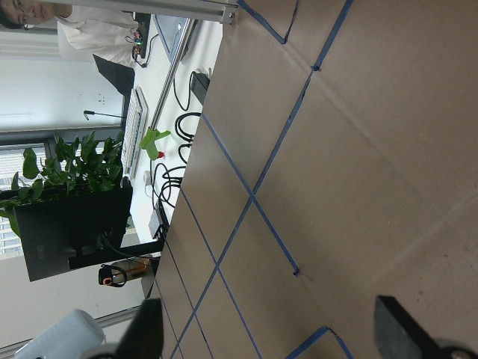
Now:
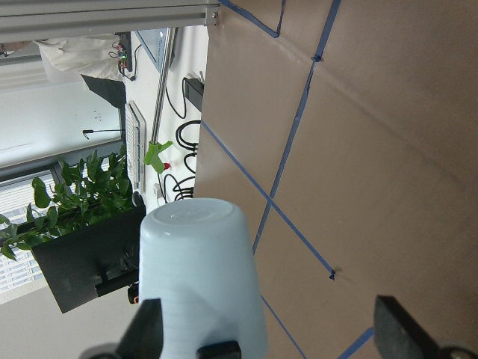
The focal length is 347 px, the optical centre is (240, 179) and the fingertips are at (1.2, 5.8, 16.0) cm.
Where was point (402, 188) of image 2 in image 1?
[370, 196]
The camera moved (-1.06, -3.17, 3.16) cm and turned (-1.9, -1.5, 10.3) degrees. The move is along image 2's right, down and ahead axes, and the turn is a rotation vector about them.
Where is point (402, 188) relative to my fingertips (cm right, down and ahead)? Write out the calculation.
In image 1: (370, 196)
Lens distortion: small
Without the rotation = (370, 196) rotated by (1.9, 1.5, -10.3) degrees = (380, 160)
Shift in y = 160 - 188 = -28 px
Pixels from centre = 160 - 179 = -19 px
Depth = (focal length * move down - pixels from centre * move ahead) / shift = (347 * (-3.17) - (-19) * 3.16) / (-28) = (-1099.99 - (-60.04)) / (-28) = -1039.95 / (-28) = 37.1 cm
Right of the camera = (x - centre x) * depth / focal length = (402 - 240) * 37.1 / 347 = 17.3 cm
Down from the camera = (y - centre y) * depth / focal length = (188 - 179) * 37.1 / 347 = 1.0 cm
From the fingertips = (right, down, depth) - fingertips = (17.3, 1.0, 37.1) - (1.2, 5.8, 16.0) = (16.1, -4.8, 21.1) cm
Between the fingers? no
